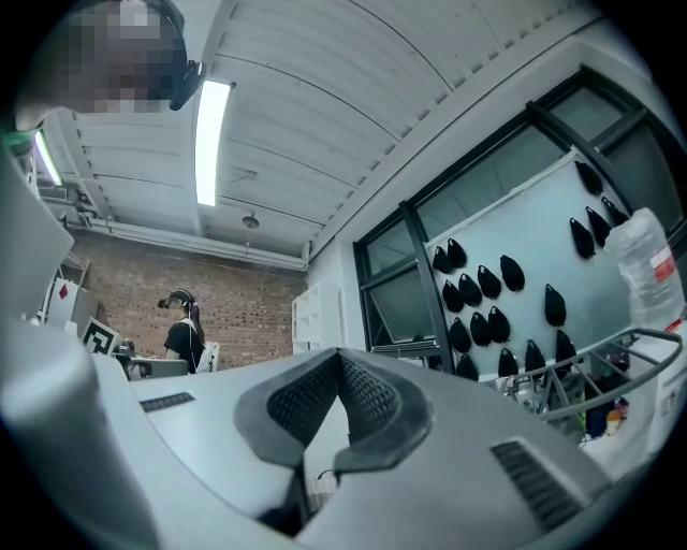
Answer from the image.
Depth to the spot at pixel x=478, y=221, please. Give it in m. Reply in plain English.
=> The distance from the camera to the spot at pixel x=478, y=221 comes out to 1.10 meters.
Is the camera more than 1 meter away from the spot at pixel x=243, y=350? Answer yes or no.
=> Yes.
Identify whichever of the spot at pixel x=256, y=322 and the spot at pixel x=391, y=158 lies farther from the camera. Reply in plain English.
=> Ranking the spot at pixel x=256, y=322 and the spot at pixel x=391, y=158 by depth, the farther comes out as the spot at pixel x=256, y=322.
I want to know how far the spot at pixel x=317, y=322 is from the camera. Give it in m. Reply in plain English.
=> Seen from the camera, the spot at pixel x=317, y=322 lies at a depth of 1.89 meters.
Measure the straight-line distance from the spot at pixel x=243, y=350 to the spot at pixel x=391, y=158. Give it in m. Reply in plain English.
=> The direct distance between the spot at pixel x=243, y=350 and the spot at pixel x=391, y=158 works out to 3.11 meters.
